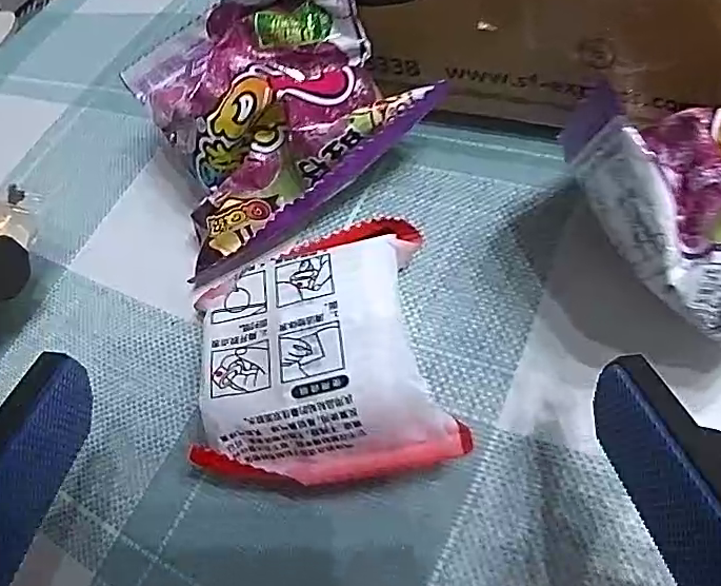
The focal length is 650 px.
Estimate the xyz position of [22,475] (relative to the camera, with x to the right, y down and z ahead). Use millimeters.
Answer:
(-52, 30, 88)

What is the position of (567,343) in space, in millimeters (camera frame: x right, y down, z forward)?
(51, 13, 154)

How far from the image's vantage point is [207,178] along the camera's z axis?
181 millimetres

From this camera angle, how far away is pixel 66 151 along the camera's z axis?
24.9cm

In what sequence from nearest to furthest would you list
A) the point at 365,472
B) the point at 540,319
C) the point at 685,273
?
the point at 685,273 < the point at 365,472 < the point at 540,319

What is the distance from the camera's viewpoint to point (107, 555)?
0.147m

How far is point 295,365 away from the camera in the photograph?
0.138m

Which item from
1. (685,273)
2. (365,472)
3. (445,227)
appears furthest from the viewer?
(445,227)

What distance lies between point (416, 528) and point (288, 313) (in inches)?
2.23

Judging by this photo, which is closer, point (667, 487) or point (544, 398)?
point (667, 487)

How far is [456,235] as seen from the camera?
0.179m

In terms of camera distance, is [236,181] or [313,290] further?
[236,181]

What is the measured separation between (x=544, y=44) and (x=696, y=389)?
0.318ft

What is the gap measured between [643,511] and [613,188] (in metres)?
0.061

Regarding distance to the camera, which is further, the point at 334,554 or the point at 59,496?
the point at 59,496

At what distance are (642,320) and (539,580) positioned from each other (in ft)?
0.222

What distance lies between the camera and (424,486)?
0.468 ft

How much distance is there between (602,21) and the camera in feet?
0.475

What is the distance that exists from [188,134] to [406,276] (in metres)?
0.074

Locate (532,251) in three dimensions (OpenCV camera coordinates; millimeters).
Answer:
(46, -10, 171)

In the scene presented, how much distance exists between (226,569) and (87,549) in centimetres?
4.0

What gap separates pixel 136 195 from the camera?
222mm

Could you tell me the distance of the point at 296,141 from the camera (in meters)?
0.164
